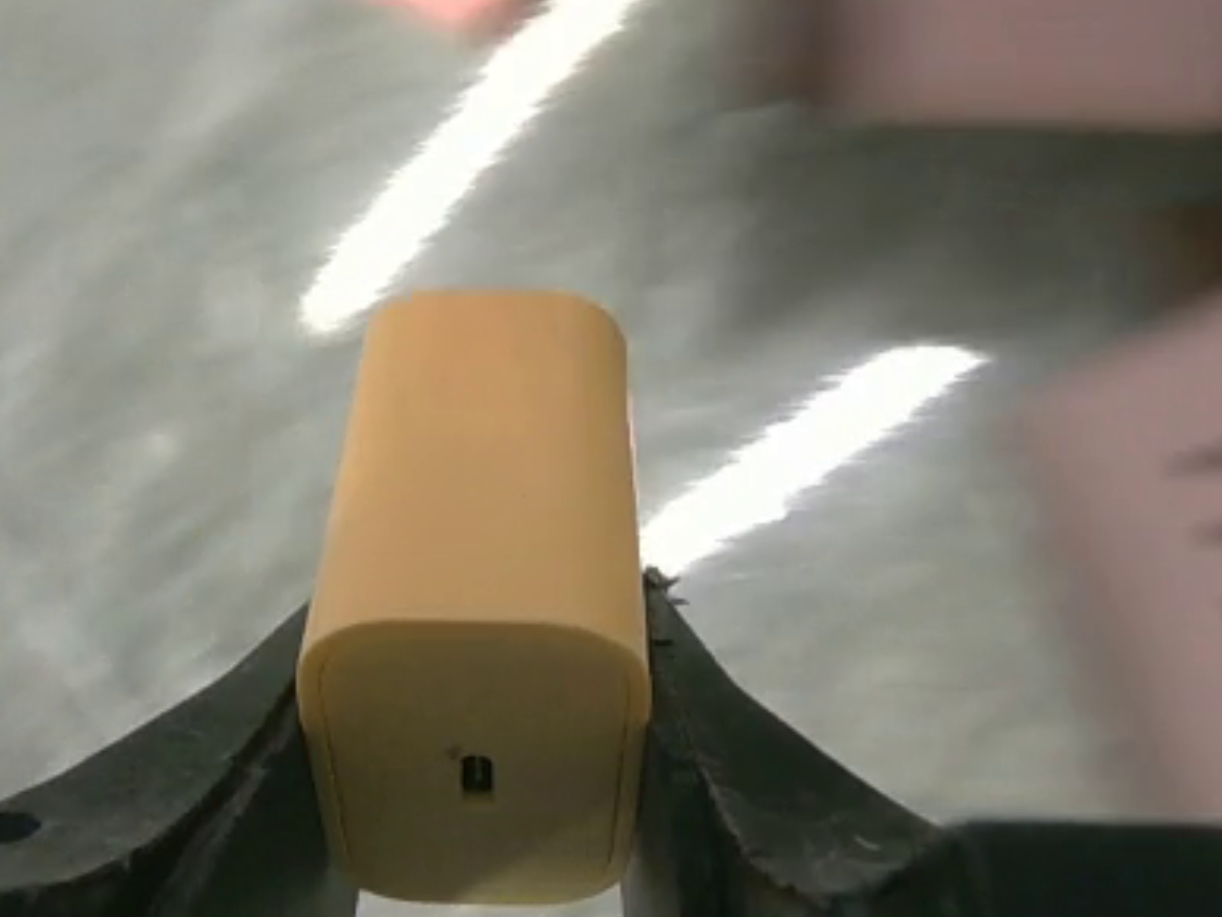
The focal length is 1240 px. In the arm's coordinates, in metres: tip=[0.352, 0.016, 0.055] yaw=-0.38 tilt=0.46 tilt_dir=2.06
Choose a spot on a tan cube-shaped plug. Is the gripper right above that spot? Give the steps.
Tan cube-shaped plug: pixel (473, 694)
Going straight down, the gripper lands at: (612, 424)
Gap right in the image ≈ 0.016 m, after correcting for the viewing angle (in raw pixels, the point is left of the landing spot)
Gap up in the image ≈ 0.028 m, after correcting for the viewing angle (in raw pixels, the point is below the landing spot)
Image right, in the arm's axes = (cos(yaw), sin(yaw)) = (cos(-0.38), sin(-0.38)) = (0.929, -0.371)
Image up, in the arm's axes = (-sin(yaw), cos(yaw)) = (0.371, 0.929)
Move = gap right · image right + gap up · image up = 0.016 · (0.929, -0.371) + 0.028 · (0.371, 0.929) = (0.025, 0.020) m
Target = tip + move = (0.352, 0.016) + (0.025, 0.020) = (0.377, 0.036) m
Distance to move = √(0.025² + 0.020²) = 0.032 m
Lined up (within 0.02 m)? 0.032 ≥ 0.02, so no
